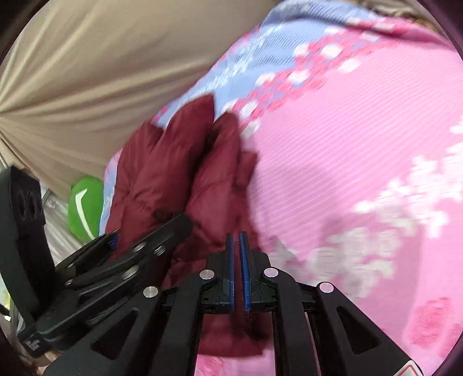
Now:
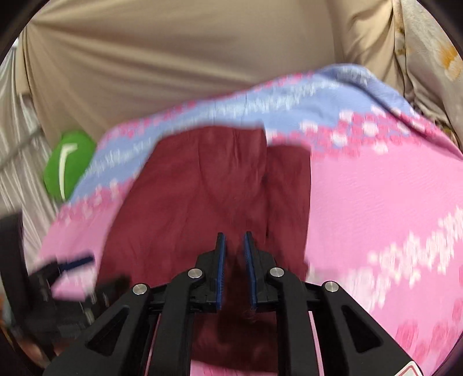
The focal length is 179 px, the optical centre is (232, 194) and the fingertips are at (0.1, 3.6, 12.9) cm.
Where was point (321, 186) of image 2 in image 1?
[288, 131]
